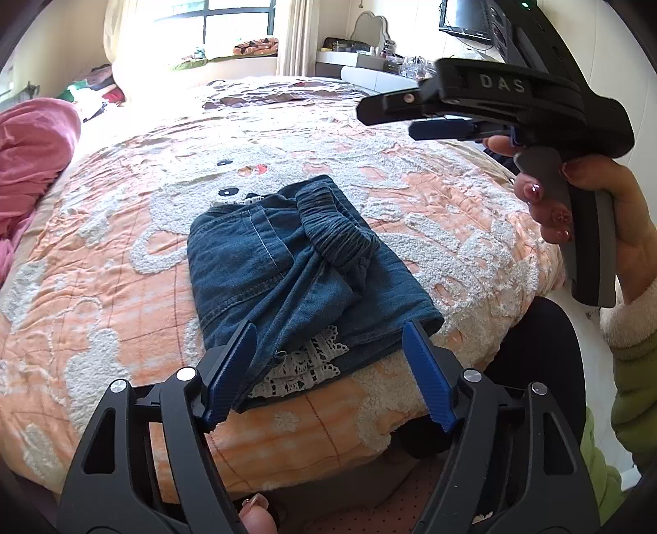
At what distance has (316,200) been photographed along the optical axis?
0.732 feet

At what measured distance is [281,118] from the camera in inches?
24.76

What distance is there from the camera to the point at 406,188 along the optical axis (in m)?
0.393

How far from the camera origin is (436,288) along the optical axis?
240 millimetres

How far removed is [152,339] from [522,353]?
1.294ft

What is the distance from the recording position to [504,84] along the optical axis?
0.218ft

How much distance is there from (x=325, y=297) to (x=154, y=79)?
9.508ft

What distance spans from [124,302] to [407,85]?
6.440 ft

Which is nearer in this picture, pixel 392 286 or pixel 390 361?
pixel 390 361

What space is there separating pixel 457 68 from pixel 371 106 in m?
0.064

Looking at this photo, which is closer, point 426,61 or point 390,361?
point 390,361

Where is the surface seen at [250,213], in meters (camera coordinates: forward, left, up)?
(0.227, 0.073, 0.046)

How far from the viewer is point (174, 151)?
45.9cm

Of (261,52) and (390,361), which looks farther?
(261,52)

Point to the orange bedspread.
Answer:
(103, 295)

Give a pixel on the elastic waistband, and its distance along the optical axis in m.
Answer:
(336, 236), 0.181 m

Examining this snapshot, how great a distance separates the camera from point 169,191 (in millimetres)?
334

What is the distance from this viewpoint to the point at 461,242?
30.3 cm

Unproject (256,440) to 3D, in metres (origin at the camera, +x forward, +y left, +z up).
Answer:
(0.143, 0.051, -0.127)
